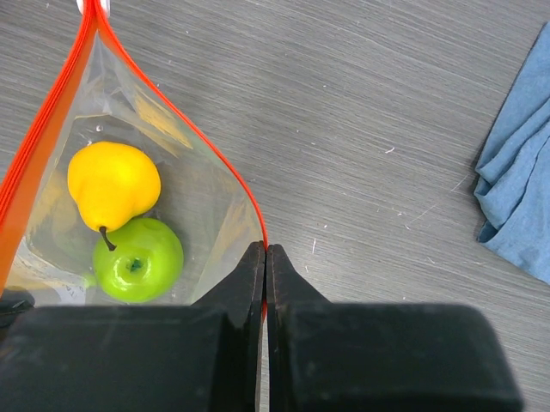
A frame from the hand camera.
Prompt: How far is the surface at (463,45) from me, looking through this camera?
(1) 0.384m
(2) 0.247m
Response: 1

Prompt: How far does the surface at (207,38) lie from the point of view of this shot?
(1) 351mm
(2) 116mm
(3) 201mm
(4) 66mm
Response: 1

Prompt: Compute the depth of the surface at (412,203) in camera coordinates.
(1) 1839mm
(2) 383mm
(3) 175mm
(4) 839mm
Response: 2

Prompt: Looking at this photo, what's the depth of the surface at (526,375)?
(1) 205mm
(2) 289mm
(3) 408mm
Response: 3

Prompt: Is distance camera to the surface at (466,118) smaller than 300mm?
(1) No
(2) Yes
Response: 1

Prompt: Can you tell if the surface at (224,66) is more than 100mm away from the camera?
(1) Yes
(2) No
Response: 1

